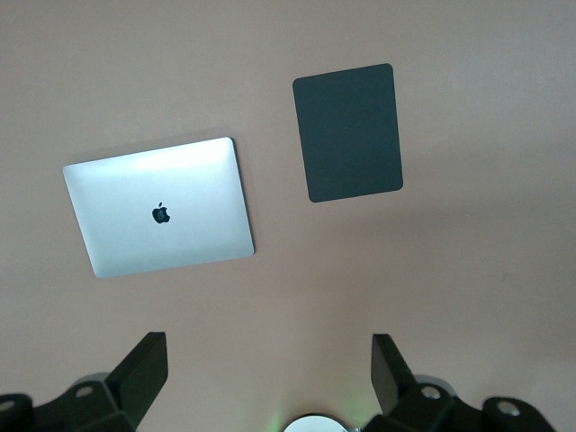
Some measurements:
The laptop at (160, 209) is approximately 21.2 cm in width.
At full length, the laptop at (160, 209) measures close to 30.7 cm.
From the look of it, the laptop at (160, 209) is 62.0 cm from the camera.
